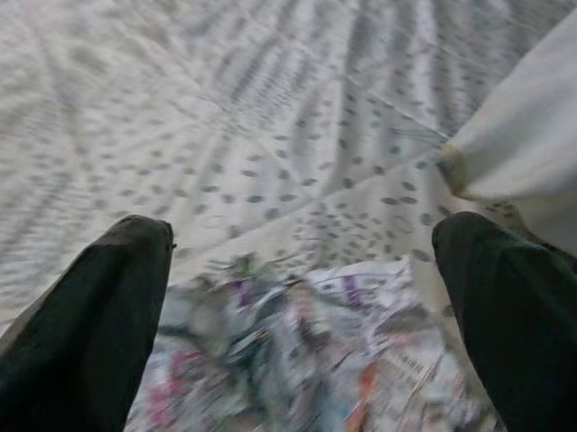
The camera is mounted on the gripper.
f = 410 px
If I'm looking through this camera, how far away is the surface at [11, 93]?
Approximately 31.7 cm
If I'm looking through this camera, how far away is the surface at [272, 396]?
Approximately 15.1 cm
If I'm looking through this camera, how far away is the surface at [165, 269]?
Approximately 9.8 cm
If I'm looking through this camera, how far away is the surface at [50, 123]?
Approximately 28.3 cm
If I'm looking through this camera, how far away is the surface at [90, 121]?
Approximately 28.3 cm
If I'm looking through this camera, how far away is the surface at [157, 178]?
Approximately 23.6 cm
